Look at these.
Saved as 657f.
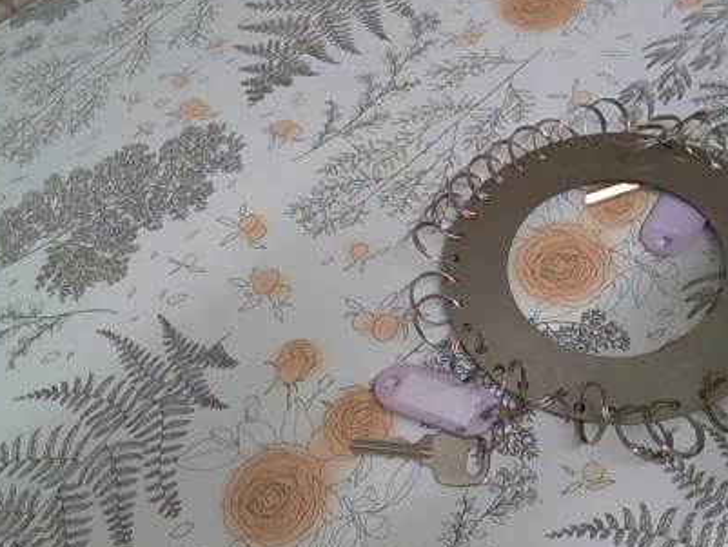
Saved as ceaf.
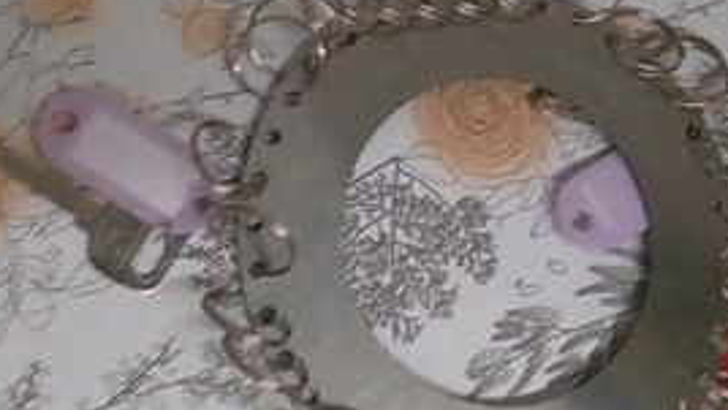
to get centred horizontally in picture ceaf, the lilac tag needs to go right.
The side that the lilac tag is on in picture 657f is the right.
